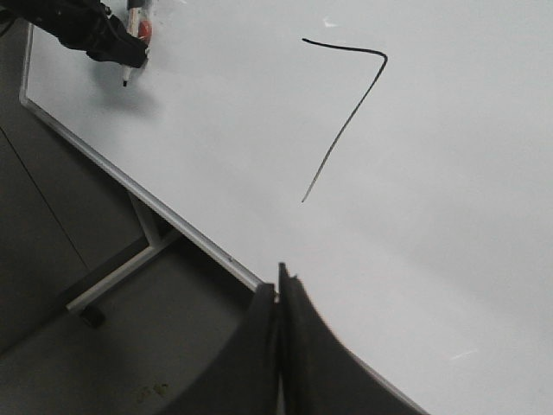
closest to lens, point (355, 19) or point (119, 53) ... Point (355, 19)
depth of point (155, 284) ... 134.4 centimetres
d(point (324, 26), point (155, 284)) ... 111.8 centimetres
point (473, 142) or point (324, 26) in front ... Point (473, 142)
